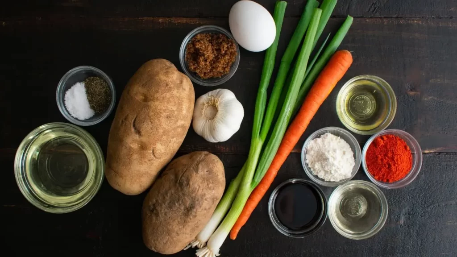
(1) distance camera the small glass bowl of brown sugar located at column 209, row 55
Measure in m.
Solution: 0.447 m
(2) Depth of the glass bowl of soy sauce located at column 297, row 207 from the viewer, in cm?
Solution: 48.1 cm
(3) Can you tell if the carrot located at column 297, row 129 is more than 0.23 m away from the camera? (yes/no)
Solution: Yes
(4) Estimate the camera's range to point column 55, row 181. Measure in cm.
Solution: 45.7 cm
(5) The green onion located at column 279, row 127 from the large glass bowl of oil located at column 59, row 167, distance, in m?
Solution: 0.248 m
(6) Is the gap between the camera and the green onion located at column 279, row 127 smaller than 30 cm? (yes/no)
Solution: No
